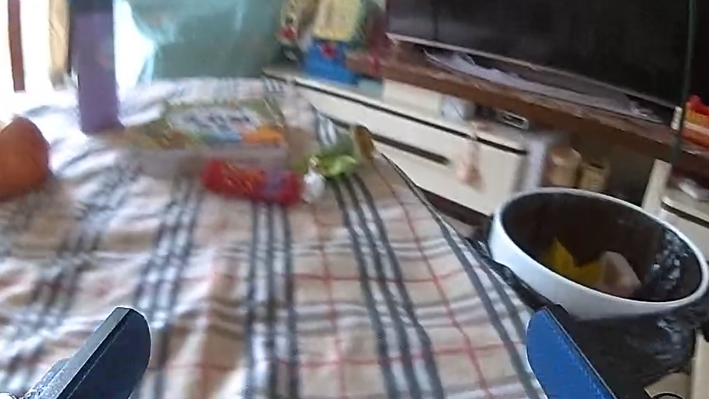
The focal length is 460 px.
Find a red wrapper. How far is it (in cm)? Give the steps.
Location: (252, 180)
Endpoints: (201, 173), (303, 189)
Span in the image = sqrt((303 - 201)^2 + (189 - 173)^2) = 103 px
Real span: about 9.9 cm
Distance = focal length * real span / span in the image = 460 * 9.9 / 103 = 44.2 cm
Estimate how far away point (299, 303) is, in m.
0.29
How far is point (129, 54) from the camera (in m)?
1.73
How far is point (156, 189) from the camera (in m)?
0.42
